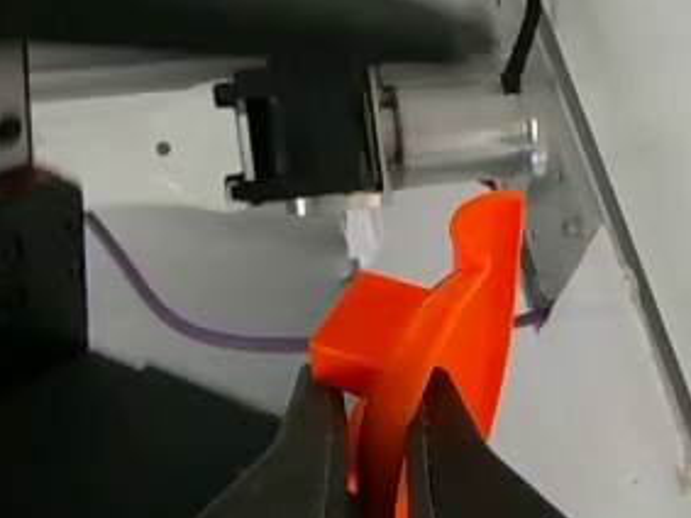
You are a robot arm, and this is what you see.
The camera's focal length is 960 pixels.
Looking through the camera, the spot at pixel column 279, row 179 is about nineteen inches away.
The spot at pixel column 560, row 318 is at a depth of twenty-one inches.
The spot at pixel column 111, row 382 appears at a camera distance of eight inches.
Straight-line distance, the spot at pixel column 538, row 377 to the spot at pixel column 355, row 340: eighteen inches.
